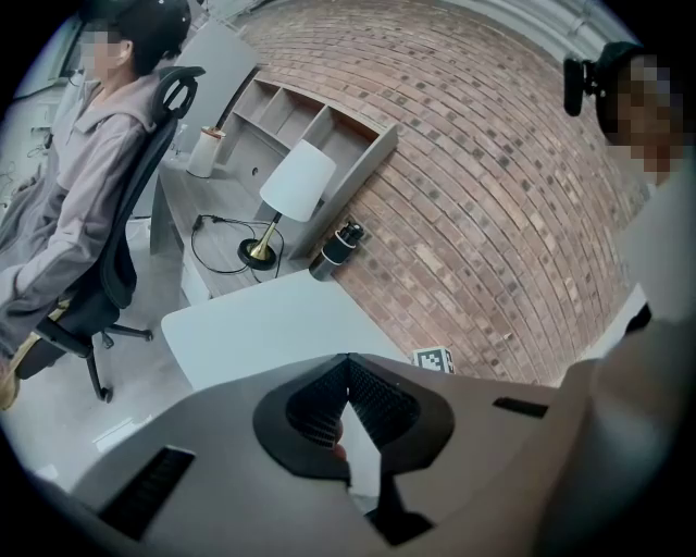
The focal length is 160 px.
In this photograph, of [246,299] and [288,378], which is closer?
[288,378]

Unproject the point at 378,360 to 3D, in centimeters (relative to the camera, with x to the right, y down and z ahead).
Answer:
(2.1, 5.3, 9.5)

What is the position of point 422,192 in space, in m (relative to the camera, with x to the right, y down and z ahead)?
(0.279, -0.305, 0.531)

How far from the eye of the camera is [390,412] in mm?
67

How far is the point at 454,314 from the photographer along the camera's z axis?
574mm

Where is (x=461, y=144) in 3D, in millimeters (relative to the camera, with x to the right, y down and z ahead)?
(425, -483, 432)

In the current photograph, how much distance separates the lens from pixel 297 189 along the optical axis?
0.367 meters

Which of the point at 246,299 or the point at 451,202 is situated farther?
the point at 451,202

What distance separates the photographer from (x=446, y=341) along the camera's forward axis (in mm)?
603

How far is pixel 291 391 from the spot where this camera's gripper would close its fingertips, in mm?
59

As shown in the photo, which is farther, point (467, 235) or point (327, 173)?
point (467, 235)

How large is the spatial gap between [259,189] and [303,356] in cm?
86.3

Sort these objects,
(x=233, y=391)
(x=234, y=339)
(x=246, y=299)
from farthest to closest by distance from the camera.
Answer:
(x=246, y=299) > (x=234, y=339) > (x=233, y=391)

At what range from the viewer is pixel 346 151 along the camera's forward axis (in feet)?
1.885

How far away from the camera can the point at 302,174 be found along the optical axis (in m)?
0.352

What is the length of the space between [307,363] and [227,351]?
0.290 metres

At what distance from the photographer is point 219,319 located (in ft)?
0.972

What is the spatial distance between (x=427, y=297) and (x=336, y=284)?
1.254 ft

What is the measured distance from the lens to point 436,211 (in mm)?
528

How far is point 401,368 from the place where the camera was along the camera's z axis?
8.4 centimetres

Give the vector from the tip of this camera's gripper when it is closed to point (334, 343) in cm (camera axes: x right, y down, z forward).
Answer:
(-4.3, 15.3, 36.7)

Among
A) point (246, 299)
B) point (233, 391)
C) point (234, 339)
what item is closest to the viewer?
point (233, 391)

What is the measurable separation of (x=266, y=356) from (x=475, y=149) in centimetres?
91.2

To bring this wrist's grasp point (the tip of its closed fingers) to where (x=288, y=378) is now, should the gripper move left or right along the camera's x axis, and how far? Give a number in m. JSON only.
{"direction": "left", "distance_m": 0.037}

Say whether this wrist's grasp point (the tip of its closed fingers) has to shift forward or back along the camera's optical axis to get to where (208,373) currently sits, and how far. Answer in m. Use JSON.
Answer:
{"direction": "forward", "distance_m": 0.105}

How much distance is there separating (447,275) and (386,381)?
1.996ft

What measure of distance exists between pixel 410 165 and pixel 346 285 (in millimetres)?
550
